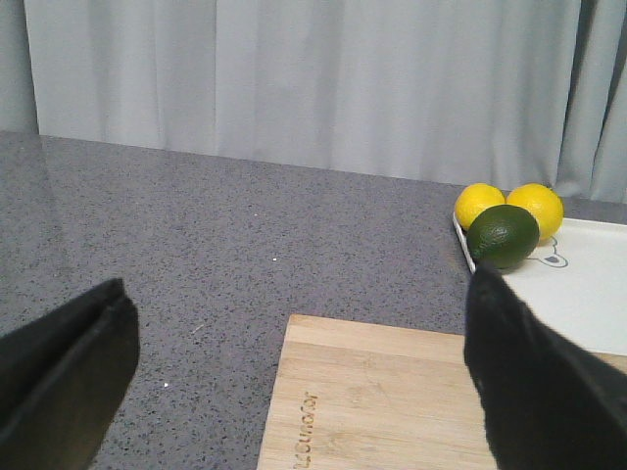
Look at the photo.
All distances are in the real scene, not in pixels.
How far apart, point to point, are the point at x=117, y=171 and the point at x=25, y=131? 9.2 inches
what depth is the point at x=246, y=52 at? 27.5 inches
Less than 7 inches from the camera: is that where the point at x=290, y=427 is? no
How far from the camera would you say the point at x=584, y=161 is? 28.2 inches
